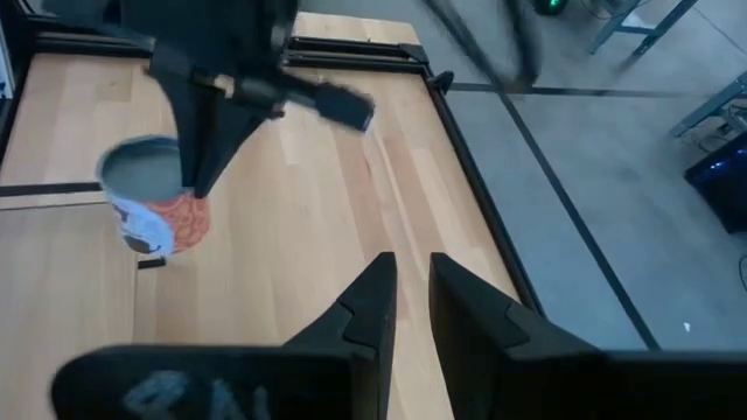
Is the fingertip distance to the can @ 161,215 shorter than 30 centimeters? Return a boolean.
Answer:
True
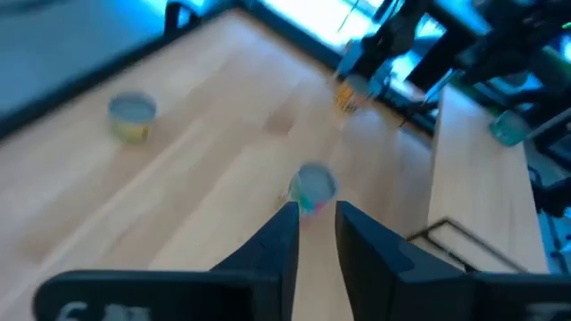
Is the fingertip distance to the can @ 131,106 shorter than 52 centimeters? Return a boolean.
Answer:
True
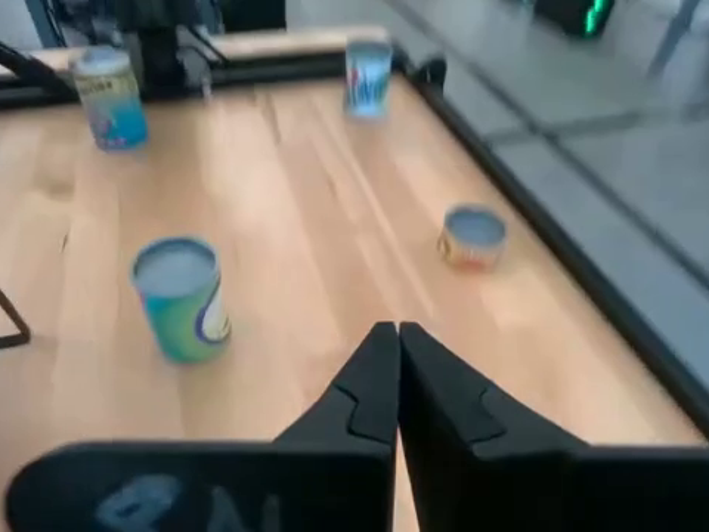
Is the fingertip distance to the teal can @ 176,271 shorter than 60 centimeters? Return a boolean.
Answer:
True
